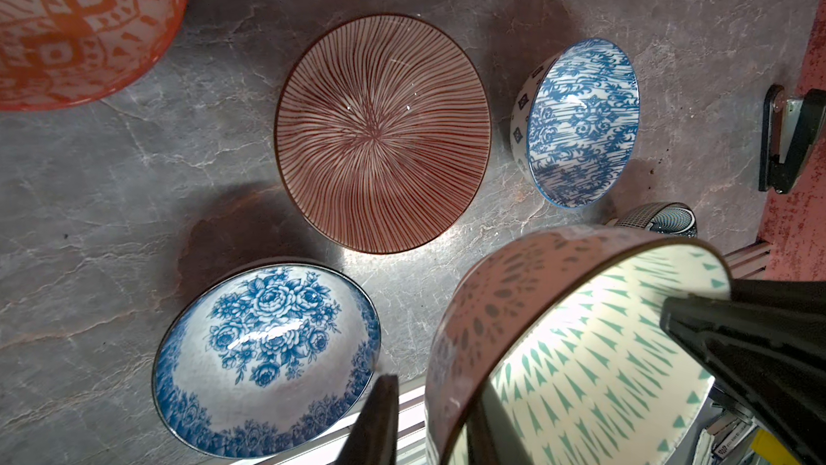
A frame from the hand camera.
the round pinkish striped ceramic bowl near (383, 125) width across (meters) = 0.113
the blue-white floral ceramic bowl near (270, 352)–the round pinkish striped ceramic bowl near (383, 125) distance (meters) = 0.165
